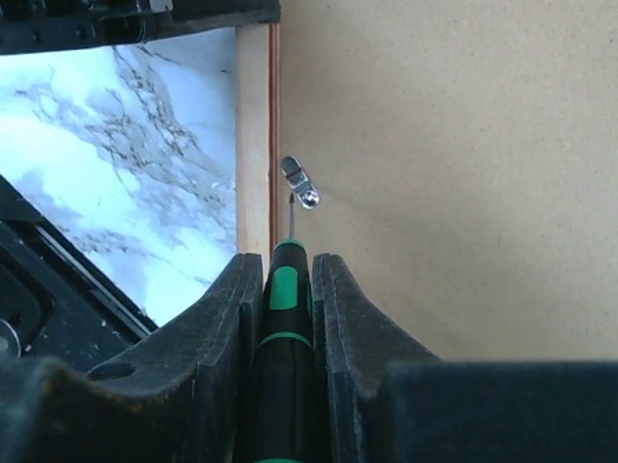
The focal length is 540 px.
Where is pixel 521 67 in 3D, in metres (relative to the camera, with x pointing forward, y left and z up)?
(0.200, -0.081, 0.062)

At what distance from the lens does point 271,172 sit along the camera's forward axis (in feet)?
0.744

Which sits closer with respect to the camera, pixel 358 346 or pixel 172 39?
pixel 358 346

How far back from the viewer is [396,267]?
220 millimetres

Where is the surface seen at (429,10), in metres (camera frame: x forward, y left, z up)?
(0.205, -0.047, 0.086)

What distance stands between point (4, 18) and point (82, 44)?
2.6cm

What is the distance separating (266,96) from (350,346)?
0.159 m

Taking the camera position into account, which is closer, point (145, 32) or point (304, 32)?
point (145, 32)

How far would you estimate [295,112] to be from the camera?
0.221m

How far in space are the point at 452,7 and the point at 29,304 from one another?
23.5 cm

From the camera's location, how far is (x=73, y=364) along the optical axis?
27.2 centimetres

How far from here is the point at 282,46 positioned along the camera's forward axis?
21.9 cm

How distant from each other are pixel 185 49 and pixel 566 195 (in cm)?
17.0

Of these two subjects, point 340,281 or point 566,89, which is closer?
point 340,281

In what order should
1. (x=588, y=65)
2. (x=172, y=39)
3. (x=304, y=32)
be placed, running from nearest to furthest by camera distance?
1. (x=588, y=65)
2. (x=304, y=32)
3. (x=172, y=39)

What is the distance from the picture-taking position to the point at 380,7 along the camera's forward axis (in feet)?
0.685

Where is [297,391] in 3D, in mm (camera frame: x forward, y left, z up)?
(97, 2, -28)

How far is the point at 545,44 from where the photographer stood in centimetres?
19.8

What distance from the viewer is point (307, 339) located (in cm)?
11.3

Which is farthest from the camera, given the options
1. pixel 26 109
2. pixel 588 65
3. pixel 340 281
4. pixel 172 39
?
pixel 26 109

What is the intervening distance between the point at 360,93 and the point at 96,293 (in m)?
0.159

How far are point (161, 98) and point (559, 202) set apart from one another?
0.174 meters

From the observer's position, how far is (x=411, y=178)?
0.704 ft
